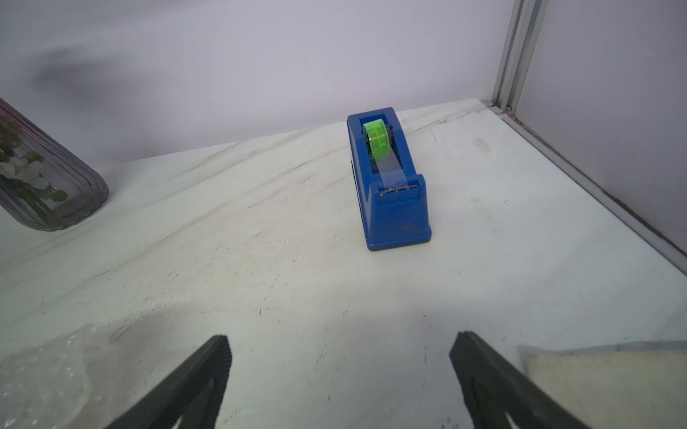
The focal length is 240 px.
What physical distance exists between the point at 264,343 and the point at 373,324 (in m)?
0.09

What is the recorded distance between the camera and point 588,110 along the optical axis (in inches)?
11.55

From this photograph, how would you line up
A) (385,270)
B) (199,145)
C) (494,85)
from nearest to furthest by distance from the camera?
(385,270), (494,85), (199,145)

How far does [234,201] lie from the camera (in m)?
0.33

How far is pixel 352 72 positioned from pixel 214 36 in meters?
0.22

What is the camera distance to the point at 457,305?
18.7 cm

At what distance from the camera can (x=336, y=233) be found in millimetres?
258

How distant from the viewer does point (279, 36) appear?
378 mm

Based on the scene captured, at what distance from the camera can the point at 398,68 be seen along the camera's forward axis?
1.331 ft

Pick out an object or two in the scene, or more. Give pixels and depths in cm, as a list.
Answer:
- tape dispenser (394,193): 19.5 cm

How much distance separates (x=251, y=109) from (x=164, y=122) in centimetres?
16.9

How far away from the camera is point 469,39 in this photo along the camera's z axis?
1.262 ft

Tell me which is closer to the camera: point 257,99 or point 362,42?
point 362,42

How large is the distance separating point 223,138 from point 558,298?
0.54 metres

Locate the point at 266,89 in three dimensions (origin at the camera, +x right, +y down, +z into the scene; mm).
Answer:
(-129, -200, 426)

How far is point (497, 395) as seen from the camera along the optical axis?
71 millimetres

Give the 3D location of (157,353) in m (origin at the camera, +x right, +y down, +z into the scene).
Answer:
(-0.150, 0.110, 0.198)

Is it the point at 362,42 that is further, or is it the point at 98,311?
the point at 362,42
